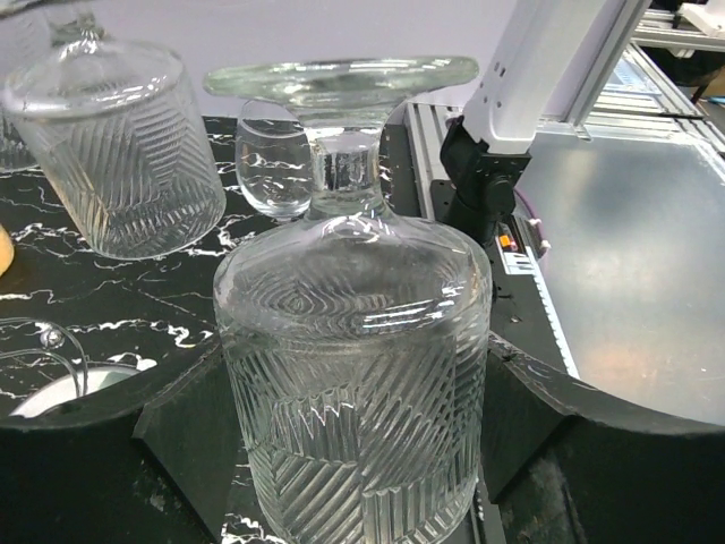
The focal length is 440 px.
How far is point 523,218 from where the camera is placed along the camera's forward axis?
59.8cm

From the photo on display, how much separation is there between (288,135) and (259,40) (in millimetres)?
419

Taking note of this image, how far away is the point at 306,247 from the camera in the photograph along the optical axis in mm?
103

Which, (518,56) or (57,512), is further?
(518,56)

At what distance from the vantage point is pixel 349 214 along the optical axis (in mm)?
102

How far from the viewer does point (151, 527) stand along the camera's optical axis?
0.08 meters

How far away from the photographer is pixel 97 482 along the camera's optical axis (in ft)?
0.20

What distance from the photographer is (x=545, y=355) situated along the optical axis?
45.9 cm

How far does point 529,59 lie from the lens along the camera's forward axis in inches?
14.39

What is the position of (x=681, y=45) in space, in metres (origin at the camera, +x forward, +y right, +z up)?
(1.062, 0.771, 0.559)

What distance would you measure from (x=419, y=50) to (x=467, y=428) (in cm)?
70.5

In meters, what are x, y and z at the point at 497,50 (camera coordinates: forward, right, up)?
(0.394, 0.120, 0.203)

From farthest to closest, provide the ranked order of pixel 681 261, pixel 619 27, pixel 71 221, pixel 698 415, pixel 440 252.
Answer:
1. pixel 619 27
2. pixel 681 261
3. pixel 71 221
4. pixel 698 415
5. pixel 440 252

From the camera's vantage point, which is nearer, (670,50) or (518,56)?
(518,56)

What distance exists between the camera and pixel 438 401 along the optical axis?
0.333ft

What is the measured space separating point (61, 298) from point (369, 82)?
1.591 ft

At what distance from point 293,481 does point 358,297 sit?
0.05 metres

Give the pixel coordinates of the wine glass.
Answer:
(357,373)
